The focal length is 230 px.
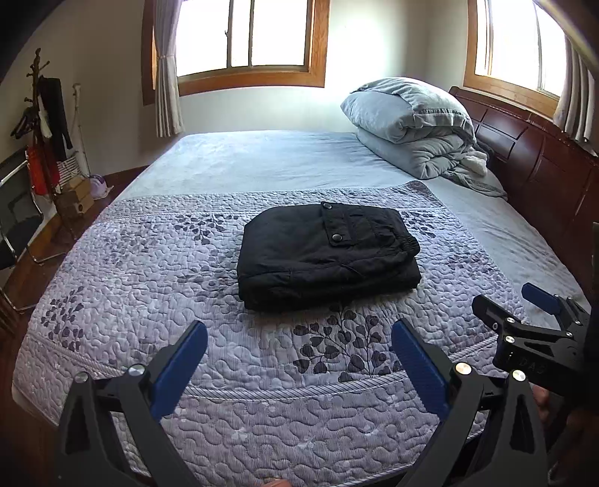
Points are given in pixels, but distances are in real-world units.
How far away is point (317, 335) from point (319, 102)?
2.097 m

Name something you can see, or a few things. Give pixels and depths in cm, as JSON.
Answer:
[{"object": "quilt", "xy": [210, 378], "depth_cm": 28.6}, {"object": "black pants", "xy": [328, 256], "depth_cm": 38.4}]

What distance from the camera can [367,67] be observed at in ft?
5.114

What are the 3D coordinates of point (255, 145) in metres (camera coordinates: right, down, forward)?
(-0.248, -0.613, 1.169)

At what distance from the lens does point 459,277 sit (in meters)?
0.449

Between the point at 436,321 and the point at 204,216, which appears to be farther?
the point at 204,216

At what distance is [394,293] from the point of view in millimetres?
422

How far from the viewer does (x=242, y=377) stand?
0.295m

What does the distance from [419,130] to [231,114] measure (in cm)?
164.3

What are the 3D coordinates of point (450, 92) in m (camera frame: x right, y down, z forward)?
(1.251, -1.352, 1.227)

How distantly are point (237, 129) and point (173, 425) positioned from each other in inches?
86.59

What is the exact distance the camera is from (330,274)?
1.171ft

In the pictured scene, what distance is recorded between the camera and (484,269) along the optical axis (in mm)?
467

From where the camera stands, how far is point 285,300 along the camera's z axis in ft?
1.148

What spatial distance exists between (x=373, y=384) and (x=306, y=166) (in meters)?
0.883

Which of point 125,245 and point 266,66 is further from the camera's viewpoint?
point 266,66

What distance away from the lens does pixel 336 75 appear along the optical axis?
161.0 centimetres
